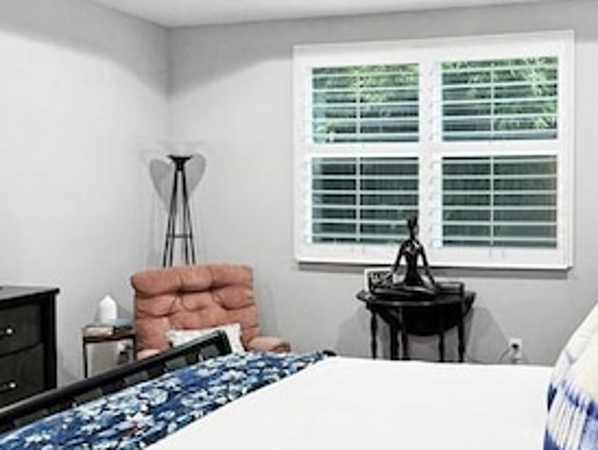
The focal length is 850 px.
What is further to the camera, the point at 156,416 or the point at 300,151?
the point at 300,151

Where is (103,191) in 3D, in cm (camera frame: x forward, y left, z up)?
(529, 117, 19)

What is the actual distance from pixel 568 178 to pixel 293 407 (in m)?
3.18

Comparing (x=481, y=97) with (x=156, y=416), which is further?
(x=481, y=97)

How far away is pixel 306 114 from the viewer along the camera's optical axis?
5.65m

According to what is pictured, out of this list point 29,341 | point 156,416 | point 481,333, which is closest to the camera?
point 156,416

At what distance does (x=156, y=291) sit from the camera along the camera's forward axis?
193 inches

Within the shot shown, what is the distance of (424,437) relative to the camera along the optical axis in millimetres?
2099

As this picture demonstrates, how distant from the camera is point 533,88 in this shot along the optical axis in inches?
202

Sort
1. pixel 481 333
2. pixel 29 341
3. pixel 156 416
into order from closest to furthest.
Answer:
pixel 156 416 < pixel 29 341 < pixel 481 333

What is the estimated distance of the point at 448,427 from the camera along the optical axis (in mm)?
2196

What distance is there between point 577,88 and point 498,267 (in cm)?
115

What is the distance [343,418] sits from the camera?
7.55ft

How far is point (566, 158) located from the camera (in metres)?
5.04

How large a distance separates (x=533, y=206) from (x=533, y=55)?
0.89 meters

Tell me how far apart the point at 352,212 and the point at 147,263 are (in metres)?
1.41

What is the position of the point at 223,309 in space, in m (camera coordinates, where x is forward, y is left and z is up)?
(5.28, 0.46, -0.52)

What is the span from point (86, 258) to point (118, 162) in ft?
2.18

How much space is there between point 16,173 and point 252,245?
167cm

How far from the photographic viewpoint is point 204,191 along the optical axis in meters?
5.85

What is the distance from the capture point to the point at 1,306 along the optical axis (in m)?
3.76

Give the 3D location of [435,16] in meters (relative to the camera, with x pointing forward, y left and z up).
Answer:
(5.32, -0.84, 1.27)

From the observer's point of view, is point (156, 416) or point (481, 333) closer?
point (156, 416)
